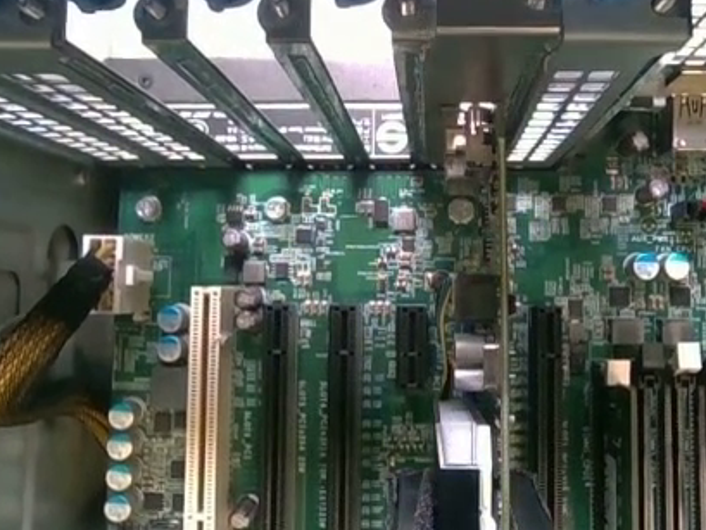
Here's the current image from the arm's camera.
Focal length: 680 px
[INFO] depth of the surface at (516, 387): 21 cm
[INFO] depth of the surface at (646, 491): 20 cm
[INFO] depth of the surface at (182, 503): 22 cm
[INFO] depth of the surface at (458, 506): 13 cm
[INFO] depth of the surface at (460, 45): 11 cm
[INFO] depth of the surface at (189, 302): 22 cm
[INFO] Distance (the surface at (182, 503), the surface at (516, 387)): 11 cm
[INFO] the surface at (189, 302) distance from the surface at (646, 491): 15 cm
